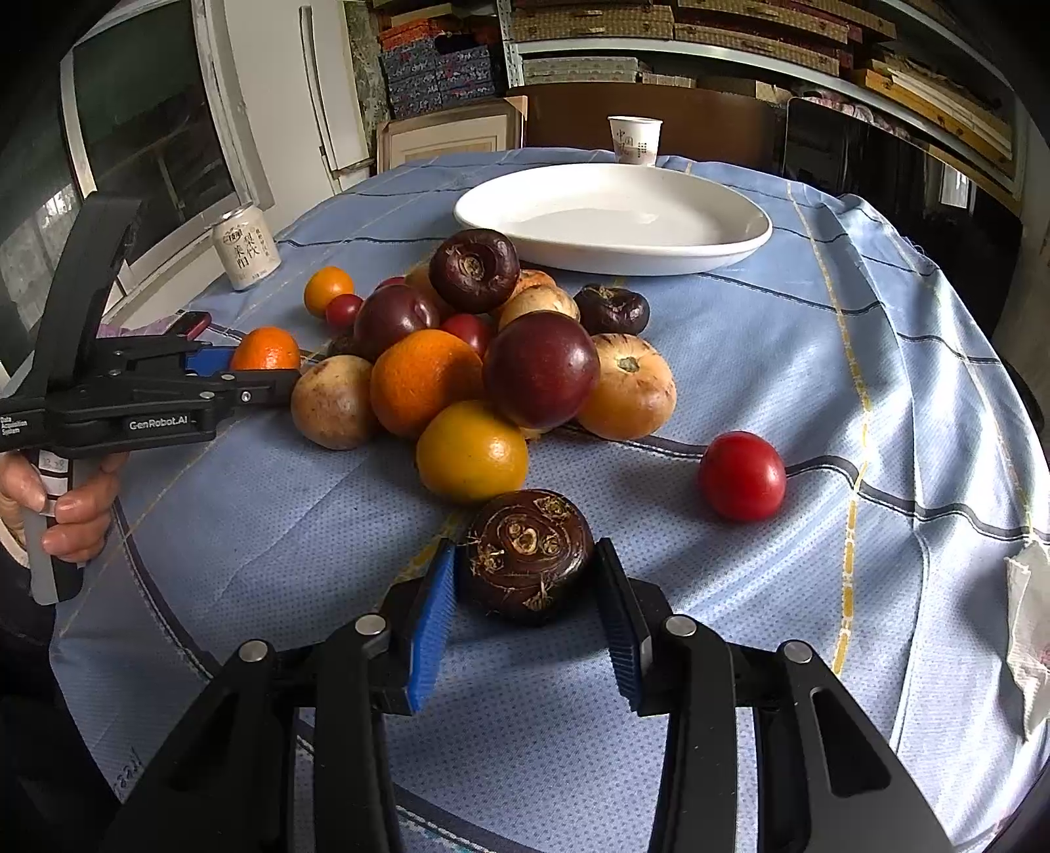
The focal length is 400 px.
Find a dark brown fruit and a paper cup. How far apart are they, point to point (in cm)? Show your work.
Dark brown fruit: at (530, 543), depth ≈ 11.0 cm
Paper cup: at (636, 137), depth ≈ 39.7 cm
Difference across the image ≈ 45.2 cm
Depth difference = 39.7 - 11.0 = 28.7 cm
Total distance = √(difference across the image² + depth difference²) = √(45.2² + 28.7²) = 53.5 cm
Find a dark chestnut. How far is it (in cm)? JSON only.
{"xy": [476, 268], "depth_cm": 17.3}
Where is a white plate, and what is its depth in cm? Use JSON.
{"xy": [588, 217], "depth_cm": 31.4}
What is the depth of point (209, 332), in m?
0.295
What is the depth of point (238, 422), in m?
0.193
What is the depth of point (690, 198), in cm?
31.8
